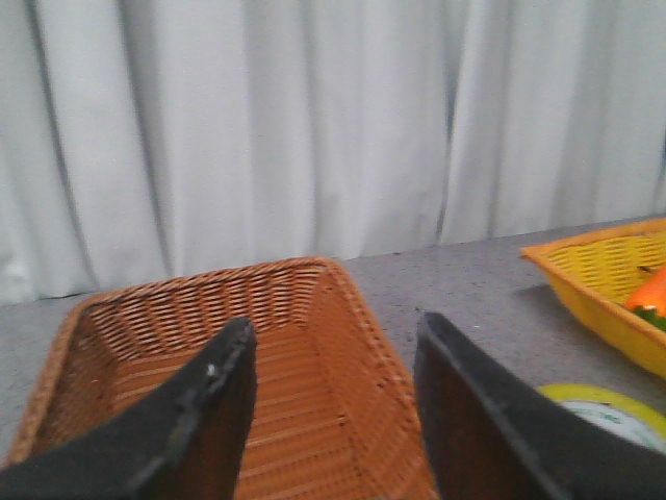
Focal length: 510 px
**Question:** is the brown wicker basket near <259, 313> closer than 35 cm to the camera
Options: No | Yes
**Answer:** No

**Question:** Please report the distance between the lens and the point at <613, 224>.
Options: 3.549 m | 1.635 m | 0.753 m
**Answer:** 0.753 m

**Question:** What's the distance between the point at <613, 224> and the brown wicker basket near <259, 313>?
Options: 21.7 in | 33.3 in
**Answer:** 21.7 in

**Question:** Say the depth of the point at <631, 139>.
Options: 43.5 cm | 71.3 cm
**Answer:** 71.3 cm

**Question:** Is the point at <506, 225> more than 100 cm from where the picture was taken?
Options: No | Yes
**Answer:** No

